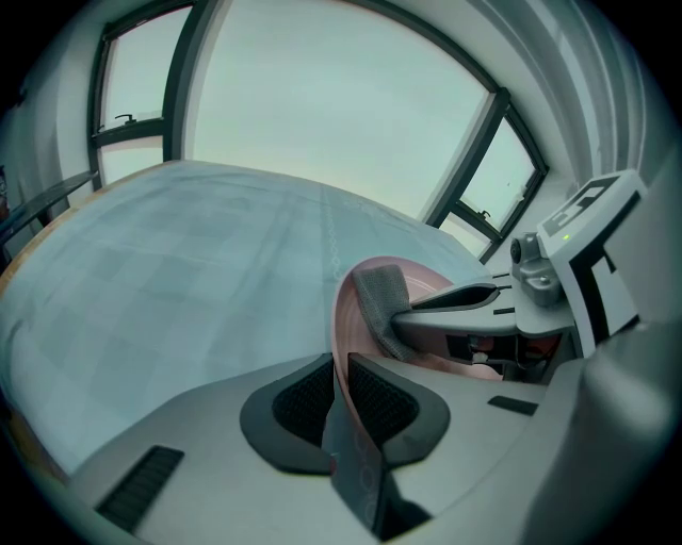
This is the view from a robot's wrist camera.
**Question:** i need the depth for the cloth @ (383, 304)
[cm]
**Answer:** Estimated at 15.3 cm.

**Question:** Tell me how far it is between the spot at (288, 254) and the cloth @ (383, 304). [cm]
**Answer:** approx 12.8 cm

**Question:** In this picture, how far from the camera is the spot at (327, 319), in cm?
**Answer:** The camera is 14.9 cm from the spot at (327, 319).

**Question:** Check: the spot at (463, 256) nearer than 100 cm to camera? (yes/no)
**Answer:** yes

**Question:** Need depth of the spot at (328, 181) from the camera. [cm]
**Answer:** Estimated at 82.2 cm.

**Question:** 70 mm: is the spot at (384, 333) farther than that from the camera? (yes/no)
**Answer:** yes

